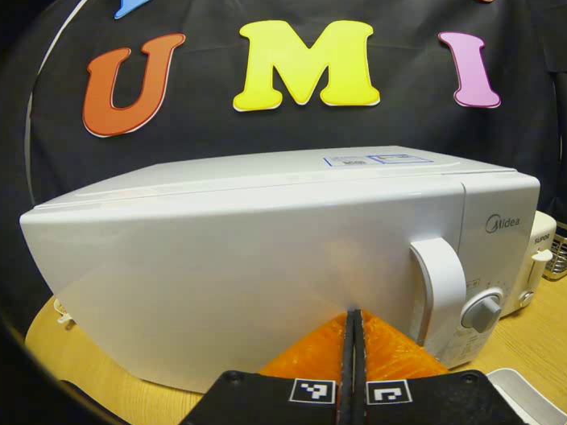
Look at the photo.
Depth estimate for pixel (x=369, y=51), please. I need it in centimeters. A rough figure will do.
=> 50 cm
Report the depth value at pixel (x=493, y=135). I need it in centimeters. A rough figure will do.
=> 51 cm
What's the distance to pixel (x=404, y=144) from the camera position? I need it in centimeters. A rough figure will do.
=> 54 cm
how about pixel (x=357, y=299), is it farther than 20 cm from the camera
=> No
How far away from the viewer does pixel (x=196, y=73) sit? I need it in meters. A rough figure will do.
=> 0.51 m
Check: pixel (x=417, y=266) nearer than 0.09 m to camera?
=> No
